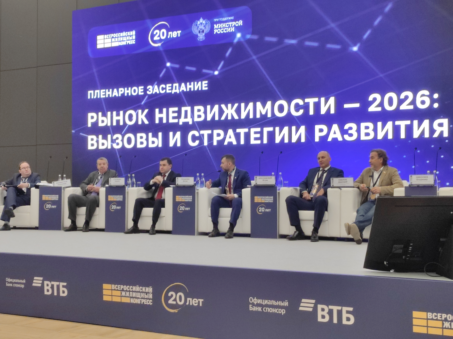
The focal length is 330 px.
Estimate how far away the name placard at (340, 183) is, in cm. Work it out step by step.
Edge pixels: (330, 182), (353, 182)
Actual size ≈ 29.3 cm
Apparent size = 353 - 330 = 23 px
Depth = focal length · actual size / apparent size = 330 · 29.3 / 23 = 420.4 cm
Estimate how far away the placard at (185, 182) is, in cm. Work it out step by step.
Edge pixels: (175, 181), (194, 181)
Actual size ≈ 26.9 cm
Apparent size = 194 - 175 = 19 px
Depth = focal length · actual size / apparent size = 330 · 26.9 / 19 = 467.2 cm
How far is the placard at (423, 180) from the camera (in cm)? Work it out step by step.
Edge pixels: (409, 180), (434, 179)
Actual size ≈ 31.7 cm
Apparent size = √((434 - 409)² + (180 - 179)²) = 25 px
Depth = focal length · actual size / apparent size = 330 · 31.7 / 25 = 418.4 cm
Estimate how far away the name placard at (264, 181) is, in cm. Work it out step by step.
Edge pixels: (254, 180), (275, 180)
Actual size ≈ 30.3 cm
Apparent size = 275 - 254 = 21 px
Depth = focal length · actual size / apparent size = 330 · 30.3 / 21 = 476.1 cm
